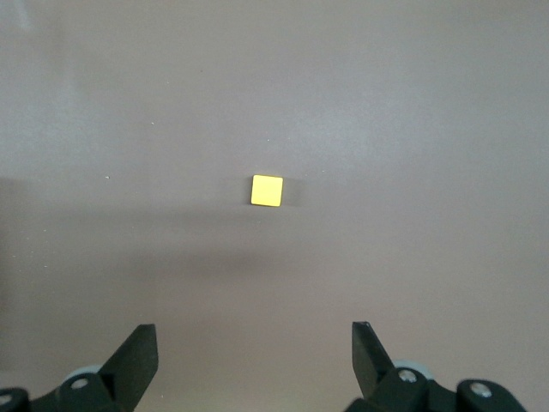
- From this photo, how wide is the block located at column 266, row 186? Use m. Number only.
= 0.049
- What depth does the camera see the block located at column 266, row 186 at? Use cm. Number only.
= 55.8
